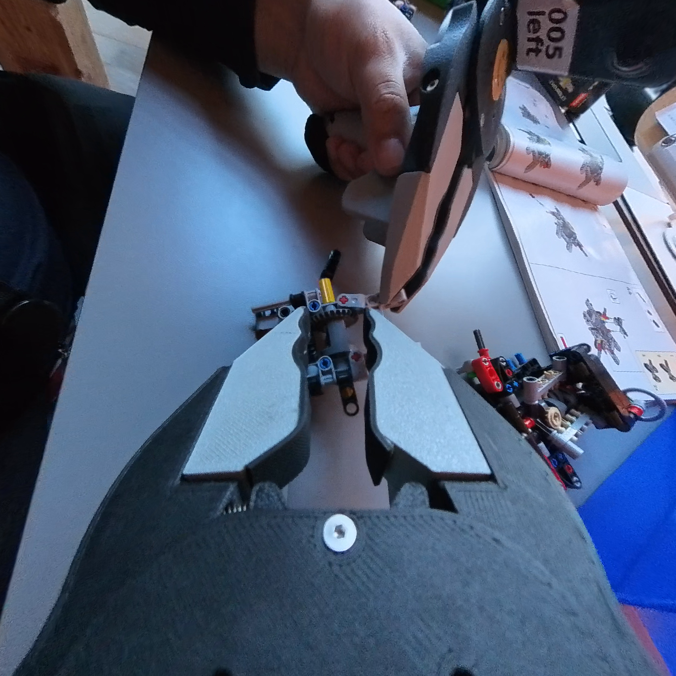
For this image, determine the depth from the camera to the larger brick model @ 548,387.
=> 181 millimetres
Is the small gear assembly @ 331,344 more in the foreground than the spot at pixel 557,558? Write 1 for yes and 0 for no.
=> 0
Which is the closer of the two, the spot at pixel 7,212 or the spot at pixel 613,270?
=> The spot at pixel 7,212
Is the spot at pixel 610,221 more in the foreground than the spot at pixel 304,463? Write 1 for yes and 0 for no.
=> 0
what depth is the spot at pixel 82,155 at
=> 265 millimetres
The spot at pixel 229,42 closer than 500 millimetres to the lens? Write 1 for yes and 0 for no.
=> 1
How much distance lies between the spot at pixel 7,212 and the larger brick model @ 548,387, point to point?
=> 361 millimetres
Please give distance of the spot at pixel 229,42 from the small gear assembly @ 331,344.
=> 230 millimetres
